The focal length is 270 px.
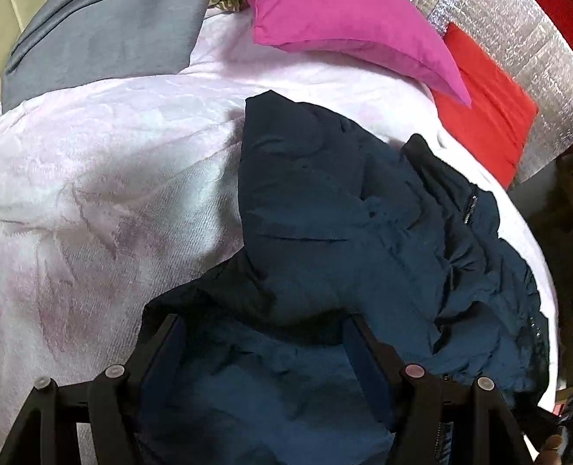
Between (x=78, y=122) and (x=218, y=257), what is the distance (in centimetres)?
19.3

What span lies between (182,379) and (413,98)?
1.520 feet

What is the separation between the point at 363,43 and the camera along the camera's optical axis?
0.793ft

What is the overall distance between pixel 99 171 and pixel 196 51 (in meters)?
0.245

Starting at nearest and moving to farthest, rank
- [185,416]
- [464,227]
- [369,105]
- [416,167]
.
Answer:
[185,416], [464,227], [416,167], [369,105]

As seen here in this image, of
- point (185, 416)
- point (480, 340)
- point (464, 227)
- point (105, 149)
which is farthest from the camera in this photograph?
point (464, 227)

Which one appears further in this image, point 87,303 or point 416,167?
point 416,167

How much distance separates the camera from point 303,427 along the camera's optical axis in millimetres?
112

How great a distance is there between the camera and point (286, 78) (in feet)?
1.040

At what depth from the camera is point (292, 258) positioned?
127 millimetres

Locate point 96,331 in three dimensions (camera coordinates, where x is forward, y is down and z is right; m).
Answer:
(0.113, 0.054, -0.105)

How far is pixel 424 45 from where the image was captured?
26.4 cm

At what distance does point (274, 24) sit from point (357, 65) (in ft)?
0.581

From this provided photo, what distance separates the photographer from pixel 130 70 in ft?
0.742

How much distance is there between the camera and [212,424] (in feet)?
0.320

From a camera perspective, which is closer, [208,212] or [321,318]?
[321,318]

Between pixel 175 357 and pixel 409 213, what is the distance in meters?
0.178

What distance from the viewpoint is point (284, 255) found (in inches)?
4.98

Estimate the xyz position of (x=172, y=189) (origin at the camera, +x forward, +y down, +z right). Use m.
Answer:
(0.174, -0.031, -0.079)

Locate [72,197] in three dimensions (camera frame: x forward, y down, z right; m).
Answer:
(0.146, -0.028, -0.152)

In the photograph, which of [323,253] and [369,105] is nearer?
[323,253]

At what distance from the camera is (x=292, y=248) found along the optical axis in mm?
129

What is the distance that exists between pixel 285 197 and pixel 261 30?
0.189 metres
